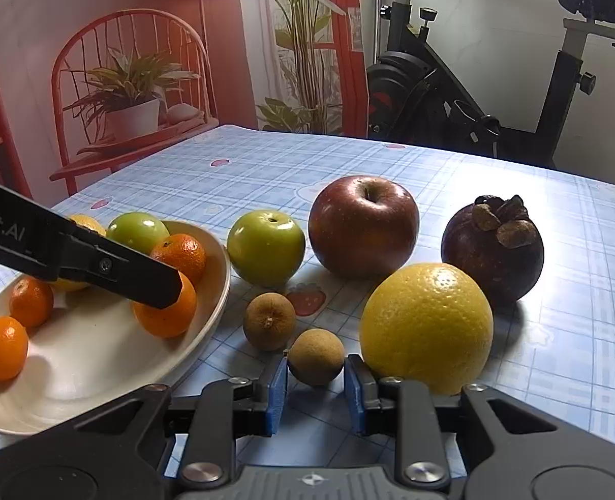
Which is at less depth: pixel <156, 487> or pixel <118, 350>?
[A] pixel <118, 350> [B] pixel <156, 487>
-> B
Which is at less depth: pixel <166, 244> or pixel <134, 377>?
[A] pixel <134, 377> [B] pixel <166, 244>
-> A
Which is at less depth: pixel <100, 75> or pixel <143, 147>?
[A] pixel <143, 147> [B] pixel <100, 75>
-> B
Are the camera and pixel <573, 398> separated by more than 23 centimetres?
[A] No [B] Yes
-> A
